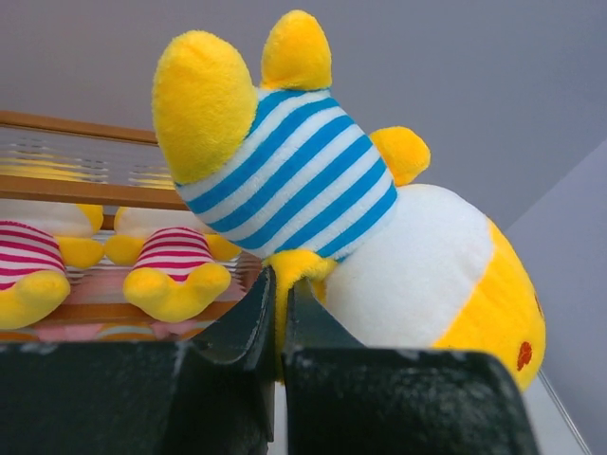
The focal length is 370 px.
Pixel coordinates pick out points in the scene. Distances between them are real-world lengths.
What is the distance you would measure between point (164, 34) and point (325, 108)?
1.181 feet

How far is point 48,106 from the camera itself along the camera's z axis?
1.454 feet

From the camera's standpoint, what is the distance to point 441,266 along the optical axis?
13.7cm

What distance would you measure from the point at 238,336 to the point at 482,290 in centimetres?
9.7

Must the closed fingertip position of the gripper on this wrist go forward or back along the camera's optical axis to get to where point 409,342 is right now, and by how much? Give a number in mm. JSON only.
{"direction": "back", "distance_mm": 23}

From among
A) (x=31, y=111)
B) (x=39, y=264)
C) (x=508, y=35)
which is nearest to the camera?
(x=39, y=264)

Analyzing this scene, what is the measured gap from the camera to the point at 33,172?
31.2 centimetres

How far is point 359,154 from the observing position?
0.140 meters

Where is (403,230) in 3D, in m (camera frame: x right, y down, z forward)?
(0.039, 0.000, 0.143)

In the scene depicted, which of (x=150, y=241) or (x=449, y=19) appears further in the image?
(x=449, y=19)

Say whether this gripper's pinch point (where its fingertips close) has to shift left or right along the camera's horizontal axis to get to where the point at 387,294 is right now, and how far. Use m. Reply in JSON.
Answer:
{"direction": "right", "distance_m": 0.036}

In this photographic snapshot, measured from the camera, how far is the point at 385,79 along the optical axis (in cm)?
51.0

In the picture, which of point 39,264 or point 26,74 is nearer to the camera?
point 39,264

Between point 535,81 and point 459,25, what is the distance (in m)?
0.188

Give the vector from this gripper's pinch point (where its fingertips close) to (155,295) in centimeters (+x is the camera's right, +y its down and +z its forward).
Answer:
(-13.2, 4.2, 19.8)

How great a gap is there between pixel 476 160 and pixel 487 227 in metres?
0.600

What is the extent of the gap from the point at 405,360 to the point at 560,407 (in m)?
0.917

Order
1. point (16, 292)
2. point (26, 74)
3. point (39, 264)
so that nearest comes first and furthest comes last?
point (16, 292), point (39, 264), point (26, 74)

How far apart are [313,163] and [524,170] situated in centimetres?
75.2

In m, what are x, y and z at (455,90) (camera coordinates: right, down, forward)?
(0.229, -0.210, 0.549)

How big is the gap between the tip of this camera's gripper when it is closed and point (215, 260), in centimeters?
28.6

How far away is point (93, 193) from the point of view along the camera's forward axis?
310 mm

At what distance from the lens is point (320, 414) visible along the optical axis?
0.097ft

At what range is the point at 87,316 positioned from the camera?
374 mm

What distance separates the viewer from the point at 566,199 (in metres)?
0.780

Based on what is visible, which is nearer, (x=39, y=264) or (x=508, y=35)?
(x=39, y=264)

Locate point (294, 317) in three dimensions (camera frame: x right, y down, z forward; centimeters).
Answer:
(-0.2, 2.1, 9.2)
